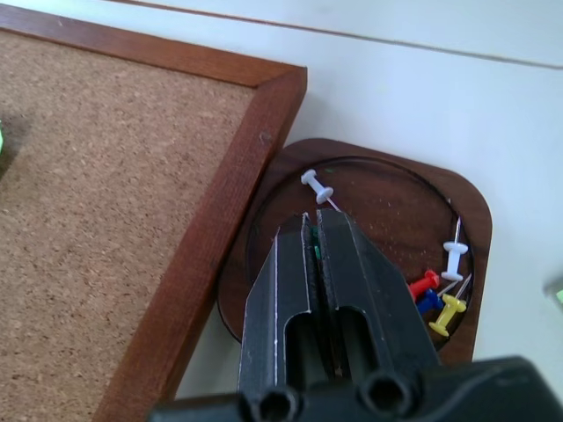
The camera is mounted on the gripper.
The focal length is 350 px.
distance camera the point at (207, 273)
12.3 centimetres.
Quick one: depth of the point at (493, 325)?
11.6 centimetres.
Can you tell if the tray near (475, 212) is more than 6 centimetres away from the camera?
Yep.
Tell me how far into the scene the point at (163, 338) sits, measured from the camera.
11.4 centimetres.
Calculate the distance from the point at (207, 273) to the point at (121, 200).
5.0 centimetres.
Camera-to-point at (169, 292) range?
12.1 centimetres.
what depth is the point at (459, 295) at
11.9 centimetres.
